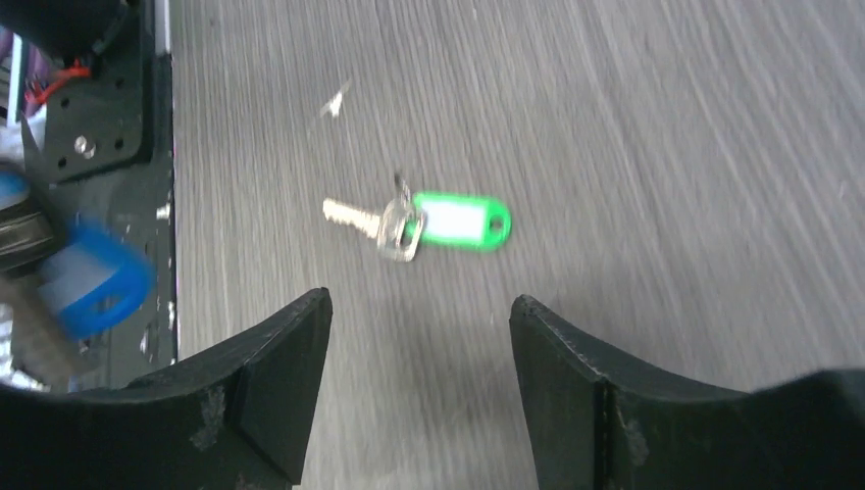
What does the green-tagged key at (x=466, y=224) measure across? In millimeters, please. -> 23
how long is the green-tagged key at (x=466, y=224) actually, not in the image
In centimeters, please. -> 4
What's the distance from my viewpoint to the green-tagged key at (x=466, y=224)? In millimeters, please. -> 190
